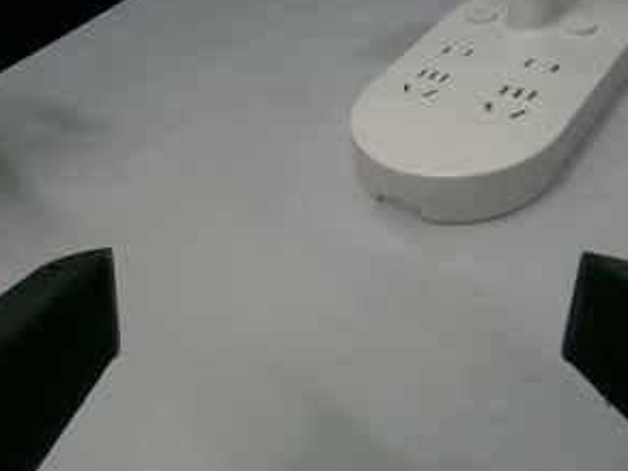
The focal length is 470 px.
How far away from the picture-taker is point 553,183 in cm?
21.4

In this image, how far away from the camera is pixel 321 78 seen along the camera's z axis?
0.322m

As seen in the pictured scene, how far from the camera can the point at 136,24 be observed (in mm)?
487

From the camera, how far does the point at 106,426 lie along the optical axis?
0.187 metres

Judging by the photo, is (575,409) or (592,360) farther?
(575,409)

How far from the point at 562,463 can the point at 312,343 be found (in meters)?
0.091

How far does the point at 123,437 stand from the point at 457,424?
126 mm

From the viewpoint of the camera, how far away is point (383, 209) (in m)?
0.228

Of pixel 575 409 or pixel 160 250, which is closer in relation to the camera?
pixel 575 409

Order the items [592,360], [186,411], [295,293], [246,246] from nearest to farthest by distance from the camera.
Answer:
1. [592,360]
2. [186,411]
3. [295,293]
4. [246,246]

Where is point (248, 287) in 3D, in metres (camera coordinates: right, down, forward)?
(-0.031, 0.024, 0.217)

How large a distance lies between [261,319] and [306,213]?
0.205 ft

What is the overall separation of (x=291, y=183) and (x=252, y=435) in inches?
5.26

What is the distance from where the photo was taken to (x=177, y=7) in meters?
0.492

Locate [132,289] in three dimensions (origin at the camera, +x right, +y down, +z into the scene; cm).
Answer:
(-9.3, 2.7, 23.4)

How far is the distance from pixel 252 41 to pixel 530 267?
29.8 centimetres

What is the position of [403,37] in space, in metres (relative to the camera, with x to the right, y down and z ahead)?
(0.063, -0.140, 0.331)

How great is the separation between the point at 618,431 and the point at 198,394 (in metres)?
0.144

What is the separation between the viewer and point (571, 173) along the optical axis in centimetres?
21.6

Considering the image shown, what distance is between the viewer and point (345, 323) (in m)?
0.193

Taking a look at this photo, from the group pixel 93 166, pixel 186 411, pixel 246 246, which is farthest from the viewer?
pixel 93 166

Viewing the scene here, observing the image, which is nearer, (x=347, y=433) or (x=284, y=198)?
(x=347, y=433)

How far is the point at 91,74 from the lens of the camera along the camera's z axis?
16.92 inches
